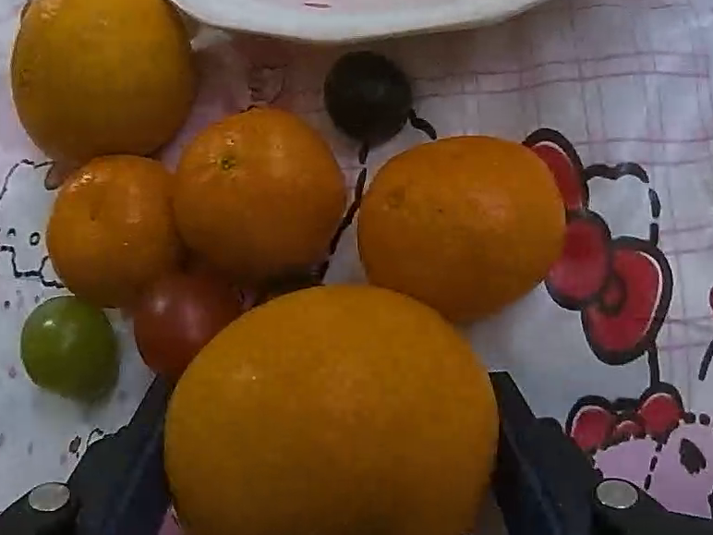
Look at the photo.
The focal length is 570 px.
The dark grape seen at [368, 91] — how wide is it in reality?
27 mm.
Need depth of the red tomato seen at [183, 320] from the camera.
133 mm.
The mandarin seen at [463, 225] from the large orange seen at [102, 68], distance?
103 mm.
